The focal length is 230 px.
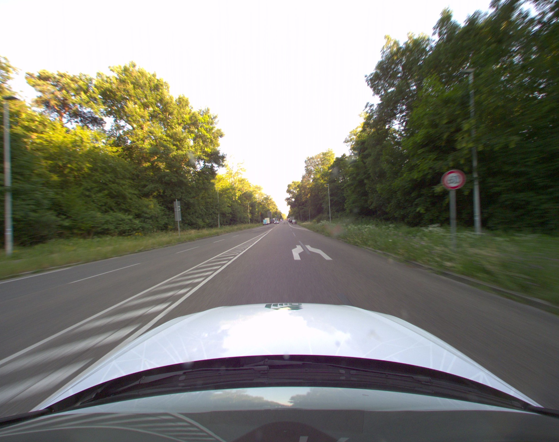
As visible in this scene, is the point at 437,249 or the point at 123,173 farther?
the point at 123,173

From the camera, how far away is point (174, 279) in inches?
253

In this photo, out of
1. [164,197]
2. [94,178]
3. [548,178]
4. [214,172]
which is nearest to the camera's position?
[548,178]

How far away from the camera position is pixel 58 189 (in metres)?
19.2

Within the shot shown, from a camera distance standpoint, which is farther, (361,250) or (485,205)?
(485,205)

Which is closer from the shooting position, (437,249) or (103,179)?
(437,249)

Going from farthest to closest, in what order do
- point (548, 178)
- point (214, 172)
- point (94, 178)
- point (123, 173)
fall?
point (214, 172), point (123, 173), point (94, 178), point (548, 178)

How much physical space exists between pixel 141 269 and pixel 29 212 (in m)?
10.8

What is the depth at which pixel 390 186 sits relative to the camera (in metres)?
19.3

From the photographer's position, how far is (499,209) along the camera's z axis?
36.1 feet

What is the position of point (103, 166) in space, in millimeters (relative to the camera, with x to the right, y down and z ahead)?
(-17157, -5277, 21955)

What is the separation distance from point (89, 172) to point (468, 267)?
28.9m

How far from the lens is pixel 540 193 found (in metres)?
9.61

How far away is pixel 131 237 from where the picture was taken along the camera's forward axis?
2244cm

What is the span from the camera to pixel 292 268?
292 inches

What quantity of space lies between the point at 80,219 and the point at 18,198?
4.65m

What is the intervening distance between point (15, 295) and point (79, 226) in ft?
46.1

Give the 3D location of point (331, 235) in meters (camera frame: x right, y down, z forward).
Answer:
(4.75, 1.31, 20.86)

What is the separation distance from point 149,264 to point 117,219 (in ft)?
47.8

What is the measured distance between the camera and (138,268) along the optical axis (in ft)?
28.7

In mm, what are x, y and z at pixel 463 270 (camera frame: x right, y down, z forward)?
(4822, 1276, 5921)

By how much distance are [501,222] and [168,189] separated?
30655 mm

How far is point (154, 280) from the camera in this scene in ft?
21.0
